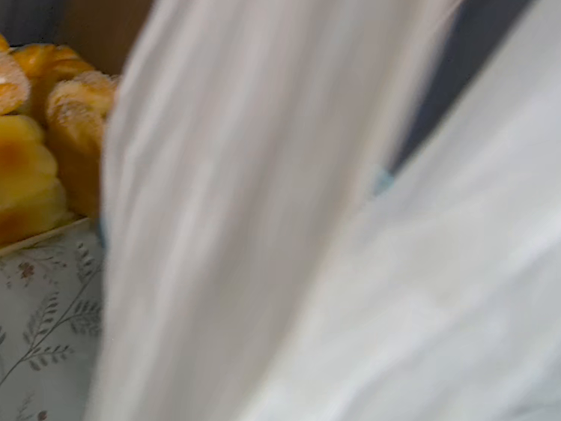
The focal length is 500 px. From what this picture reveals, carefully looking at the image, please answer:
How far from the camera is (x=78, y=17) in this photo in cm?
52.2

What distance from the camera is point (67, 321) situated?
37.3 centimetres

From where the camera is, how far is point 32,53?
47.9 cm

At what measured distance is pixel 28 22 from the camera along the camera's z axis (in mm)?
502

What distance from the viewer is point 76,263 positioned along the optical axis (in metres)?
0.407

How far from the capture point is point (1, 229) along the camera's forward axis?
348 mm

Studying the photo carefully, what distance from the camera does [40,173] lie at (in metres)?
0.372

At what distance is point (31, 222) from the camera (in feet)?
1.202

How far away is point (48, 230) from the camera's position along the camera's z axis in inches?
15.37
